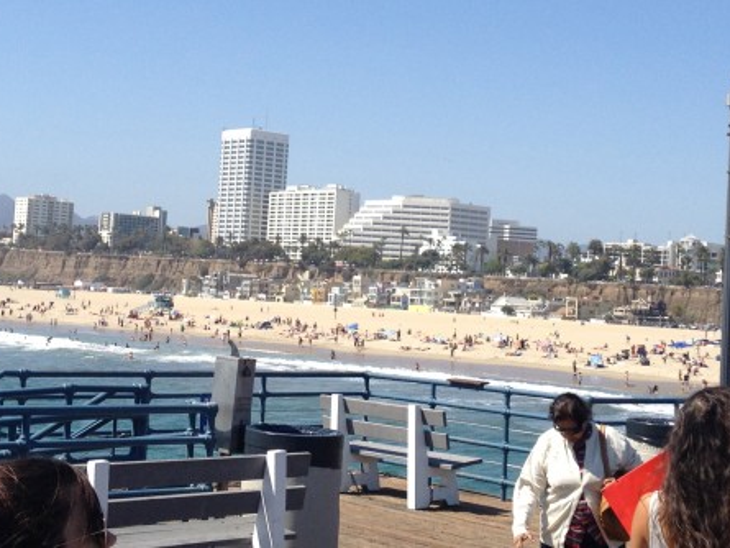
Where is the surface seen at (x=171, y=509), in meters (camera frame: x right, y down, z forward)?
(-0.77, 0.94, 4.82)

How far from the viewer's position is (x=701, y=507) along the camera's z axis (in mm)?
2700

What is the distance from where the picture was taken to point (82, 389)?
28.1 ft

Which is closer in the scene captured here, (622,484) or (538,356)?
(622,484)

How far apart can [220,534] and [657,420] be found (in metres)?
3.39

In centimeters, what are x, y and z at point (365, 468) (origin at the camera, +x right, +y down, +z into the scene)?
(0, 170, 1062)

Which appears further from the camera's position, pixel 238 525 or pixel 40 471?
pixel 238 525

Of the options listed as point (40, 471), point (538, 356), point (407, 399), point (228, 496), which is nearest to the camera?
point (40, 471)

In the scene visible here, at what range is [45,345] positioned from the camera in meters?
72.6

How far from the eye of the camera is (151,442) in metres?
7.06

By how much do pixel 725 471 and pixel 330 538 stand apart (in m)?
3.37

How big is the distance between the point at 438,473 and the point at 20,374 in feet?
11.5

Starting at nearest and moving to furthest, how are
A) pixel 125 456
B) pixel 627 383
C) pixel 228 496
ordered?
pixel 228 496, pixel 125 456, pixel 627 383

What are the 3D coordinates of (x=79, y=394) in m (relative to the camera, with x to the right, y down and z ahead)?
(-2.45, 1.04, 10.41)

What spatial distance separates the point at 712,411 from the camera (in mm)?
2754

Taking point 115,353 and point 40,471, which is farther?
point 115,353

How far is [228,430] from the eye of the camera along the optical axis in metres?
7.40

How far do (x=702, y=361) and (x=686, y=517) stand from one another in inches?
2951

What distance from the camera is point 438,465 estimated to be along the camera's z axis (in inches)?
393

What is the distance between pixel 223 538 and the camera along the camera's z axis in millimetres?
5334

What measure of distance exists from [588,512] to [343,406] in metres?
5.30

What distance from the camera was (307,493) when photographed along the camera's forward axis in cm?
571

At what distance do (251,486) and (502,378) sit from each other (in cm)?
5538
